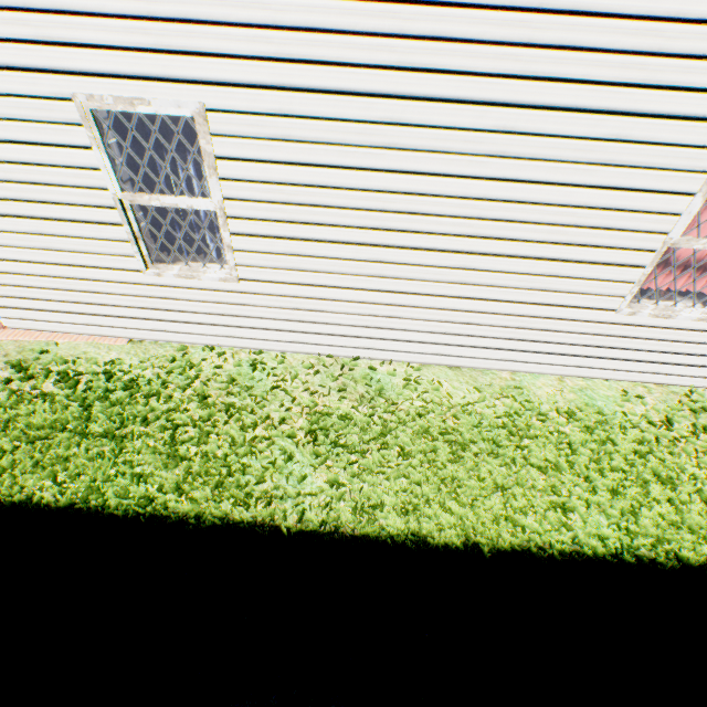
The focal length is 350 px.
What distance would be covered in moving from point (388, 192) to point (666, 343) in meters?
3.54

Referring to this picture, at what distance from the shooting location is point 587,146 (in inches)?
107

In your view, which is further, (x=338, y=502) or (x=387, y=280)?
(x=387, y=280)

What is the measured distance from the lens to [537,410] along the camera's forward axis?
396 centimetres

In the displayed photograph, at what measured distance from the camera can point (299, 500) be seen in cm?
294

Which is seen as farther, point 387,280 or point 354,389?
point 354,389

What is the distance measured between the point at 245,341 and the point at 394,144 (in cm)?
274

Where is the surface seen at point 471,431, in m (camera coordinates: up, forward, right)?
(-0.80, 3.65, 1.21)

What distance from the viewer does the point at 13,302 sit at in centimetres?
420

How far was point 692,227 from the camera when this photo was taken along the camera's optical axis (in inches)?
135

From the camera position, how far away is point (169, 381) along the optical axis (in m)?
3.91

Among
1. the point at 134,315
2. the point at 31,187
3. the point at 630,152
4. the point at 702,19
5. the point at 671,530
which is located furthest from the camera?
the point at 134,315

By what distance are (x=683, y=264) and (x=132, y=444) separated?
5.66 meters

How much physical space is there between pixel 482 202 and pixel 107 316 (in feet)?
14.2

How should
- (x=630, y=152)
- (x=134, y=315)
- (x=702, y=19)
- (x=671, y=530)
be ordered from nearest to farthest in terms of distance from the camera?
(x=702, y=19) → (x=630, y=152) → (x=671, y=530) → (x=134, y=315)

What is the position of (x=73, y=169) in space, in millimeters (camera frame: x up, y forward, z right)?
(1620, 3113, -2466)

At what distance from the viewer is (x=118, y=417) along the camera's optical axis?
3.46m

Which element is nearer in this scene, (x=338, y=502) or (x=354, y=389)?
(x=338, y=502)

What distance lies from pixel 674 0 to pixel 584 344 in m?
2.85

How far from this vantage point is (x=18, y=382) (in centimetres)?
366

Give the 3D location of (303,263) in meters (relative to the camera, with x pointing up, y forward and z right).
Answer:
(0.91, 3.58, -0.51)

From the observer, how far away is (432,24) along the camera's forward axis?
2.32 meters

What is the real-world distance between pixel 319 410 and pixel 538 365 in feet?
8.84
